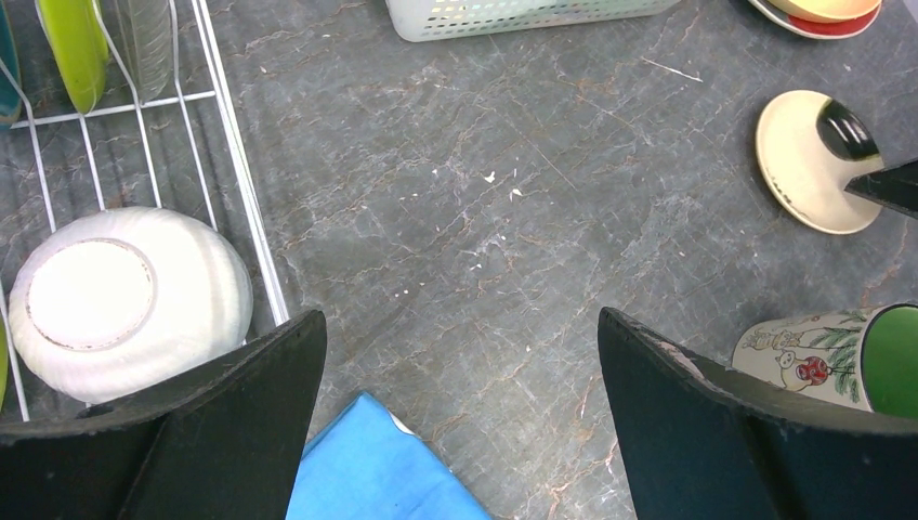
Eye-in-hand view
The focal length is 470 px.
The side offset from the fingertips to the green-lined beige mug @ (839, 356) works out to 251 millimetres right.
Measured left/right from the fingertips, the lime-green plate @ (75, 35) sits 202 millimetres left.
Ignoring sideways offset, the blue cloth @ (371, 476) is ahead of the fingertips along the approach axis by 5 millimetres.
Aligning the TCP with the white bowl @ (132, 295) requires a shift to the left.
The fingertips would draw level with the white bowl @ (132, 295) after a forward move of 54 millimetres.
